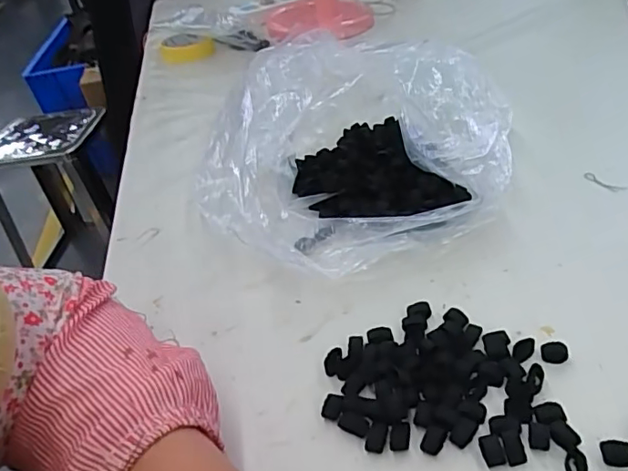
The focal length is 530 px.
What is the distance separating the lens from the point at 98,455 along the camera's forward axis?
245mm

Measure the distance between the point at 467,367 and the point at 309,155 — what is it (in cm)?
29.5

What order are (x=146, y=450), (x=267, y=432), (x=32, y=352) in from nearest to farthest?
(x=146, y=450), (x=32, y=352), (x=267, y=432)

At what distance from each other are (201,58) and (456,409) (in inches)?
28.75

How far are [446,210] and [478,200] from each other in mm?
27

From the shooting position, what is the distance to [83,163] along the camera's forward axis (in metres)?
1.53

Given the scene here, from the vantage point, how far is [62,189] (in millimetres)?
1901

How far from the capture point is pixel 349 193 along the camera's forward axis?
0.48 m

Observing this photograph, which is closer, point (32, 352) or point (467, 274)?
point (32, 352)

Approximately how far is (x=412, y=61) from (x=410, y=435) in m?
0.37

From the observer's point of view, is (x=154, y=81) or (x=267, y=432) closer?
(x=267, y=432)

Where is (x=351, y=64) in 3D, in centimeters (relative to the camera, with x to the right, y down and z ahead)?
(4.8, -21.6, 65.5)

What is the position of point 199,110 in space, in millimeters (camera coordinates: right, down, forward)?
(-148, -164, 704)

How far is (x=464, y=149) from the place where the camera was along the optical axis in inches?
17.30

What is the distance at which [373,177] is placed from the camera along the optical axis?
48.1 cm

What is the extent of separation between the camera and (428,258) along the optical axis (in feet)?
1.34

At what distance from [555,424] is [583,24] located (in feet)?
2.38

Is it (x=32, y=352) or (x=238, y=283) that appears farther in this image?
(x=238, y=283)

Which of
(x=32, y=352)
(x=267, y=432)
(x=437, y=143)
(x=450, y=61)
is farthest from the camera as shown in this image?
(x=450, y=61)

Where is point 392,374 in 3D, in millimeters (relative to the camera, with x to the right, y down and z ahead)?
(50, 87, 331)

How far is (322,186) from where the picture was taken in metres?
0.49

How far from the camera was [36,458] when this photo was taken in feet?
0.91

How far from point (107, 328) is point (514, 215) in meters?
0.31
